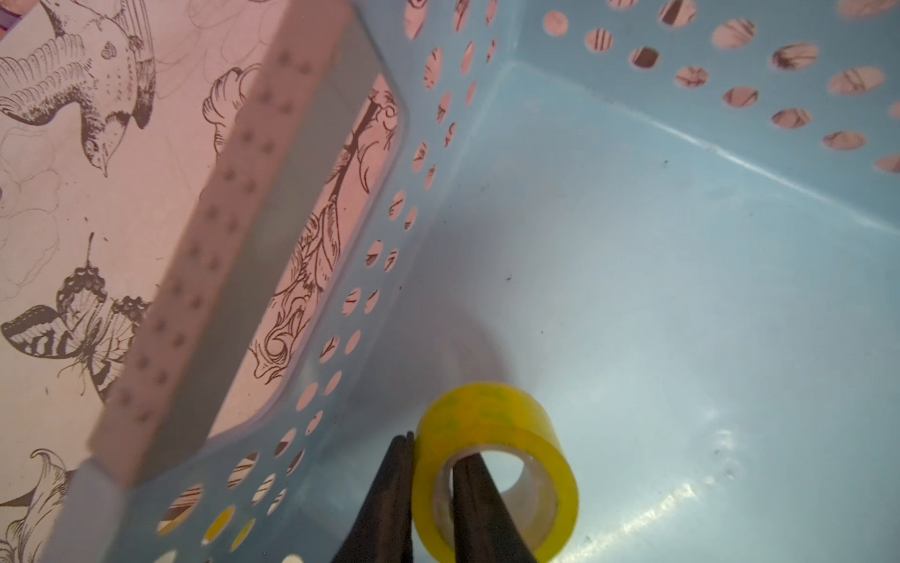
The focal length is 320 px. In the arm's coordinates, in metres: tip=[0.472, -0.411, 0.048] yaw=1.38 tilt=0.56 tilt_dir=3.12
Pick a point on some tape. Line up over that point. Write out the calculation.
Tape: at (496, 429)
Spot straight below the gripper: (435, 454)
Gap right in the picture: about 0.017 m
Gap up in the picture: about 0.013 m
Picture right, in the arm's axes = (cos(yaw), sin(yaw)) = (cos(1.38), sin(1.38)) = (0.190, 0.982)
Picture up, in the arm's axes = (-sin(yaw), cos(yaw)) = (-0.982, 0.190)
Move = gap right * picture right + gap up * picture up = 0.017 * (0.190, 0.982) + 0.013 * (-0.982, 0.190) = (-0.010, 0.019) m
Goal = tip + move = (0.472, -0.411) + (-0.010, 0.019) = (0.462, -0.392) m
Distance to move = sqrt((-0.010)^2 + 0.019^2) = 0.021 m
Lined up already (within 0.02 m)? 0.021 >= 0.02, so no
